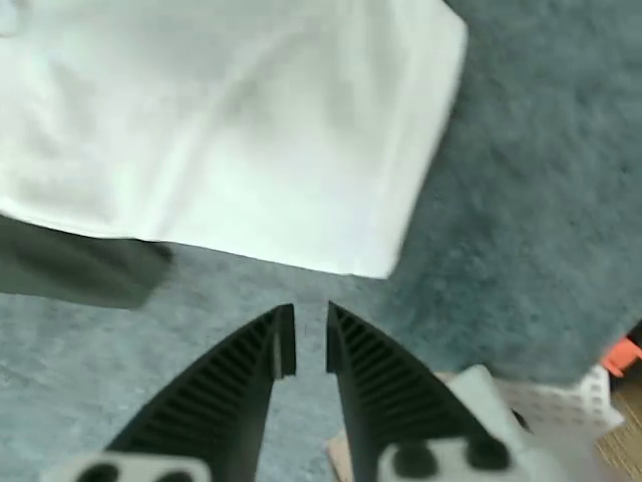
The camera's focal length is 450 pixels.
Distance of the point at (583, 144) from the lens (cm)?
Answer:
18.1 centimetres from the camera.
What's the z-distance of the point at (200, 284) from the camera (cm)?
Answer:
It's 20.1 centimetres away.
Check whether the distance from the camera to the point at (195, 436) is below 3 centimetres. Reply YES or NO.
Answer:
NO
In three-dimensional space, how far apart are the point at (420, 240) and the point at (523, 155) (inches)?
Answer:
Somewhere around 2.1 inches.
